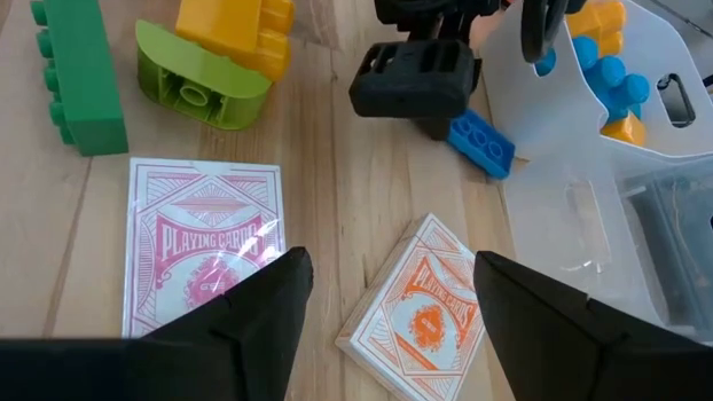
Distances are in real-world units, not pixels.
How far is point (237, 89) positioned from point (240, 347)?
0.15 m

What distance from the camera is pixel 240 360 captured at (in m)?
0.06

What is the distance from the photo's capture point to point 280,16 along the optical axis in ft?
0.69

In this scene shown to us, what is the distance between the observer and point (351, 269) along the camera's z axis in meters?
0.21

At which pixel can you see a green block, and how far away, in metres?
[77, 85], 0.146 metres

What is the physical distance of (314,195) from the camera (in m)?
0.21

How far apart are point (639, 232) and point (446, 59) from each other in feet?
0.99

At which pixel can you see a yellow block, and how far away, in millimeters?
(226, 29), 185 millimeters

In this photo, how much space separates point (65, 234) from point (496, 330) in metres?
0.17

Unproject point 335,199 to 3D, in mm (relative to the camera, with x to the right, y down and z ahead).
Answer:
(-12, 0, 218)

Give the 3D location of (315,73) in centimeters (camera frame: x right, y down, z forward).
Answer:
(-2.7, -8.3, 24.4)

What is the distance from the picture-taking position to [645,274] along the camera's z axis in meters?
0.33

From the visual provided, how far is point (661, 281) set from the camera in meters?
0.33

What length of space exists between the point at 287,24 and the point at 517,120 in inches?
7.17

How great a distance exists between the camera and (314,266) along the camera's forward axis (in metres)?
0.20

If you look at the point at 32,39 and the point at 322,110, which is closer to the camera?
the point at 32,39

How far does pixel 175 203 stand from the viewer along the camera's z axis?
160mm

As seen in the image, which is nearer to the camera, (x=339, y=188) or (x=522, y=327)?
(x=522, y=327)
